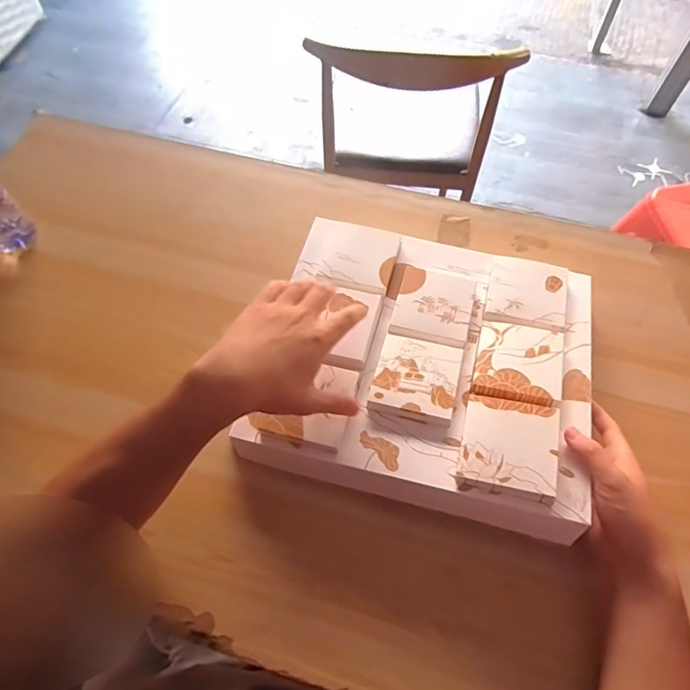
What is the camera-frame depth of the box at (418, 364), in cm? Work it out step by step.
Edges: (230, 427), (590, 523)
Physical size across the view: about 39.8 cm
Size in the image = sqrt((590 - 230)^2 + (523 - 427)^2) = 373 px
Focal length: about 480 px
Distance = focal length * physical size / size in the image = 480 * 39.8 / 373 = 51.2 cm
